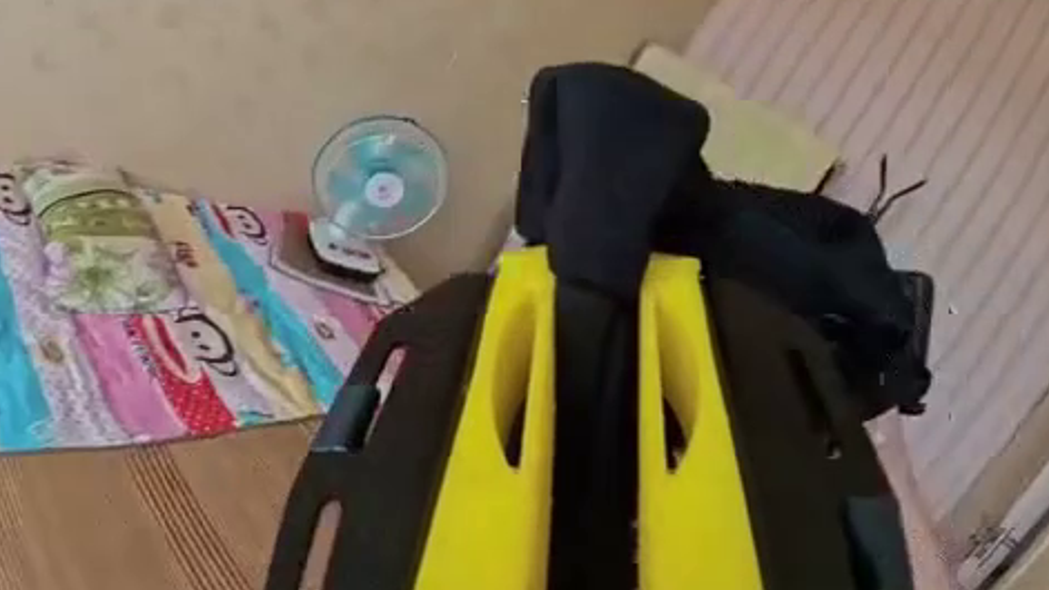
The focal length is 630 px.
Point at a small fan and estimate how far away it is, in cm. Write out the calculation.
Position in the image: (373, 179)
Opposite edges: (324, 148), (412, 230)
Apparent size = √((412 - 324)² + (230 - 148)²) = 120 px
Actual size ≈ 37.5 cm
Depth = focal length · actual size / apparent size = 630 · 37.5 / 120 = 196.9 cm
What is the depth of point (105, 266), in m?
1.134
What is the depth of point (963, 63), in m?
3.121
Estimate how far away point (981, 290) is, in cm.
296.7
